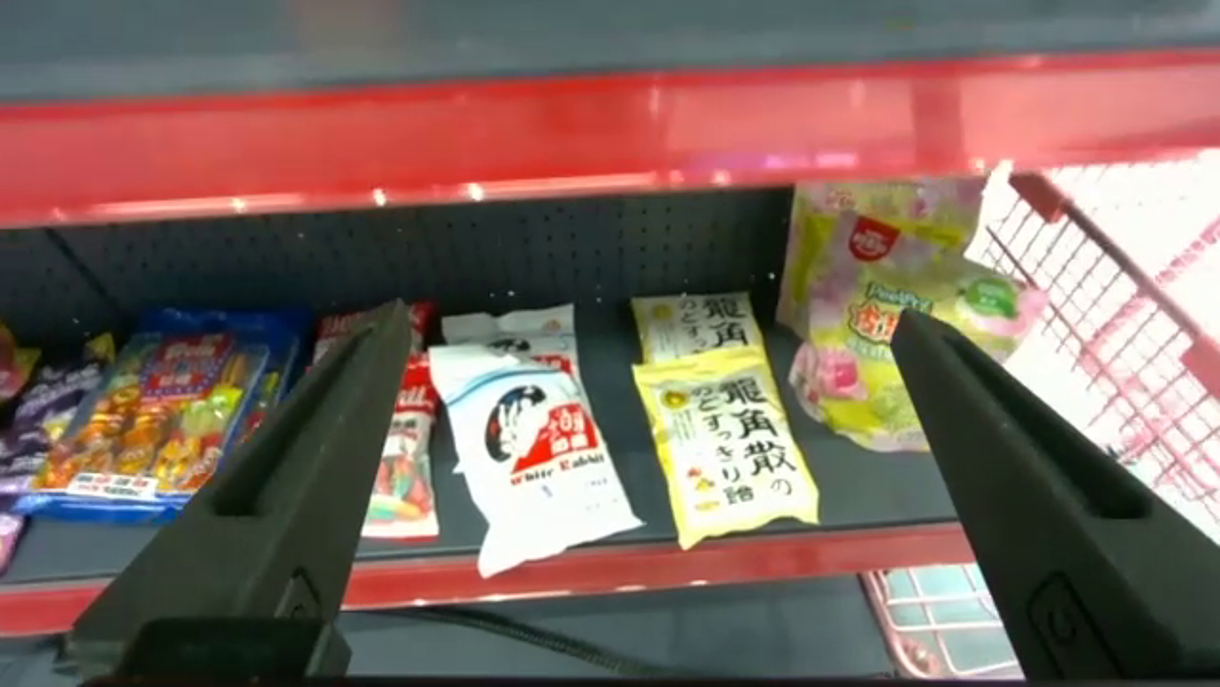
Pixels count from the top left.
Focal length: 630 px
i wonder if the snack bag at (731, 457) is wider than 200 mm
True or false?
false
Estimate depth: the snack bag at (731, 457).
534 mm
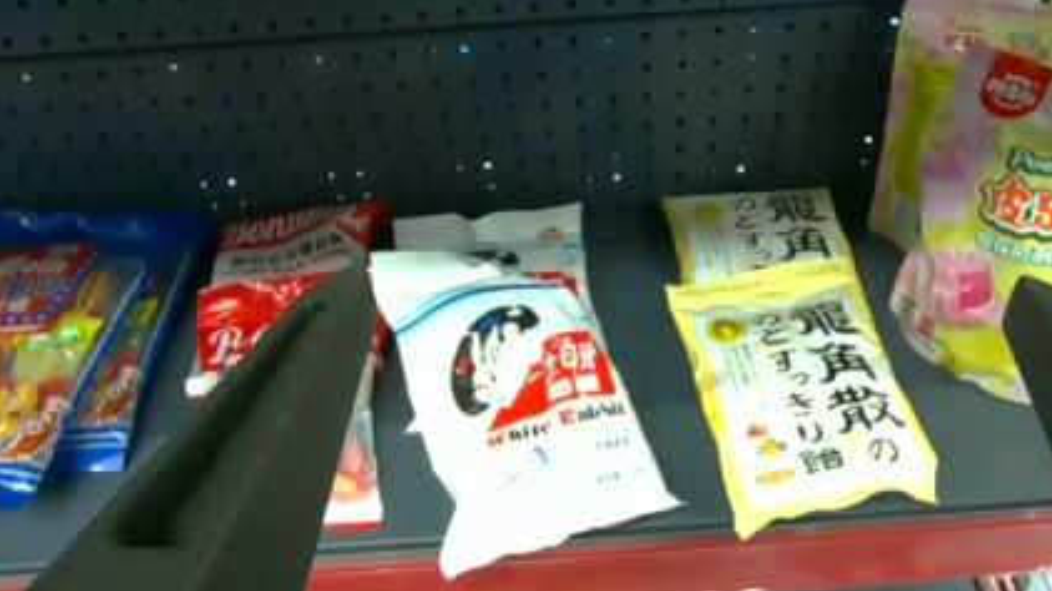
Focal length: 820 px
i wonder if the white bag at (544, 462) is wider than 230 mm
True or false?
false
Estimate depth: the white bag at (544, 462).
435 mm
